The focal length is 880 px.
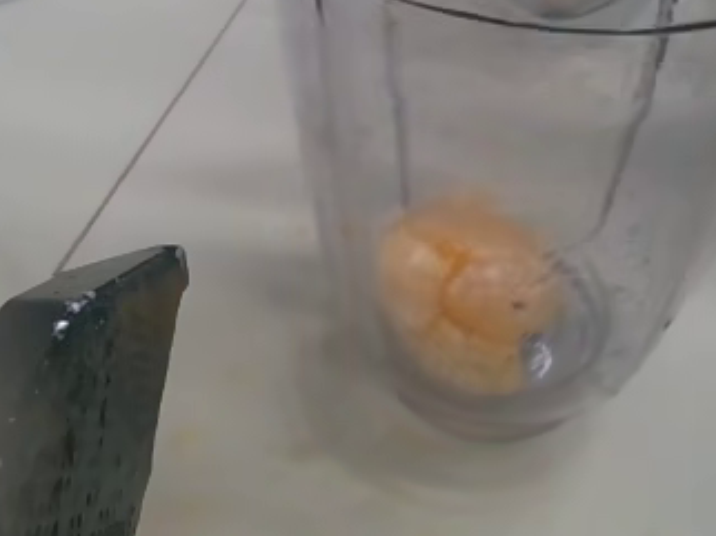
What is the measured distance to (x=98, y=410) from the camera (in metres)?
0.076

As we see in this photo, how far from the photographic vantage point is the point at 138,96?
1.280 feet

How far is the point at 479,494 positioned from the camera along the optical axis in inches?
10.07

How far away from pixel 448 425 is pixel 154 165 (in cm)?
16.9

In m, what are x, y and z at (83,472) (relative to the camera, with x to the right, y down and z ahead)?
(-0.022, 0.016, 0.073)

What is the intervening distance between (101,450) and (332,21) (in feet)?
0.341

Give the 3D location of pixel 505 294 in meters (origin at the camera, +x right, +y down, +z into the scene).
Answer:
(0.036, 0.006, 0.214)

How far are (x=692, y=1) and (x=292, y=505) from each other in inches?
7.03

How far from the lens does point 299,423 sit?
27.3cm

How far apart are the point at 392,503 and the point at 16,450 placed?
7.98 inches

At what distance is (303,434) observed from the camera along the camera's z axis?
0.889 feet

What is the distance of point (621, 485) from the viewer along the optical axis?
25.6 centimetres

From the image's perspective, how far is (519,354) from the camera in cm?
22.8

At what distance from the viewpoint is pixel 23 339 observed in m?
0.070

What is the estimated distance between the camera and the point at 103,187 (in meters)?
0.349

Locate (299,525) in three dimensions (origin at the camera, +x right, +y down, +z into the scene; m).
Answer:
(-0.016, 0.072, 0.251)

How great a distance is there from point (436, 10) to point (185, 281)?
0.221 feet
